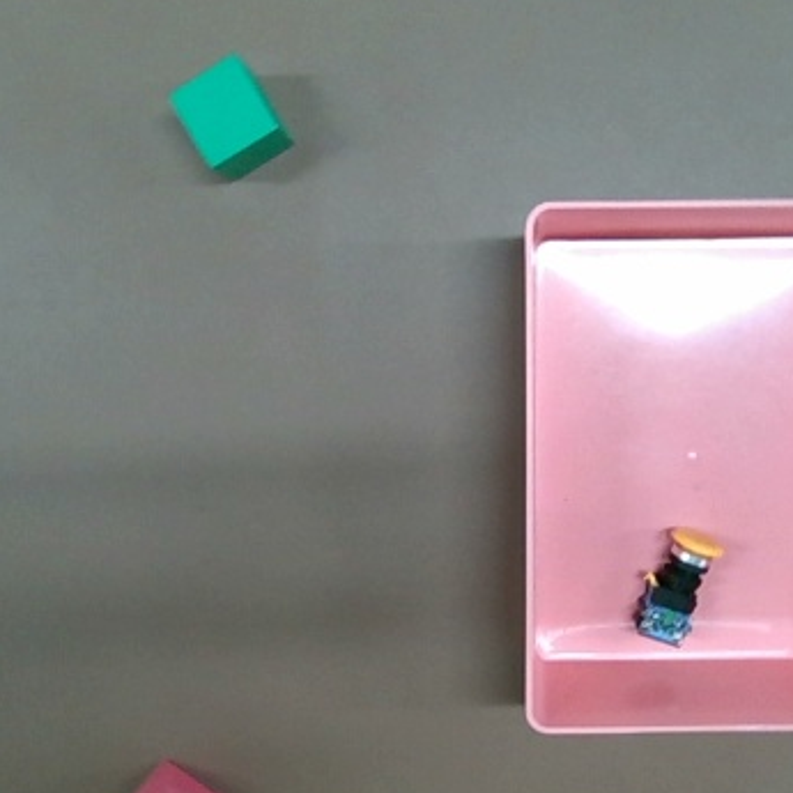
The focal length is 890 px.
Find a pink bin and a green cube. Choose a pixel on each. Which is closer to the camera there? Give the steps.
Pink bin: pixel (734, 355), depth ≈ 61.0 cm
Green cube: pixel (228, 118), depth ≈ 53.1 cm
Comparison: 53.1 < 61.0
Closer: green cube
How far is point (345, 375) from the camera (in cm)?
61.9
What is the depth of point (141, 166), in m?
0.589
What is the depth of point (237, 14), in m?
0.567
